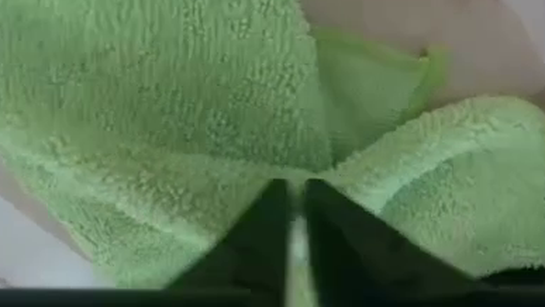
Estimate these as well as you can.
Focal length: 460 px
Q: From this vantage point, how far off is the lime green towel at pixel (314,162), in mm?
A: Somewhere near 131 millimetres.
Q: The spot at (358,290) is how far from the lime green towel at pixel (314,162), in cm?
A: I'd say 7 centimetres.
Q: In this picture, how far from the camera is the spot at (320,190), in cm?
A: Close to 10 centimetres.
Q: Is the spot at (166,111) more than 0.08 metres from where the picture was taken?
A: yes
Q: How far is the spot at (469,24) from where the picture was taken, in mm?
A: 128 millimetres, roughly.
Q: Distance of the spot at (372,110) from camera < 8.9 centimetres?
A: no
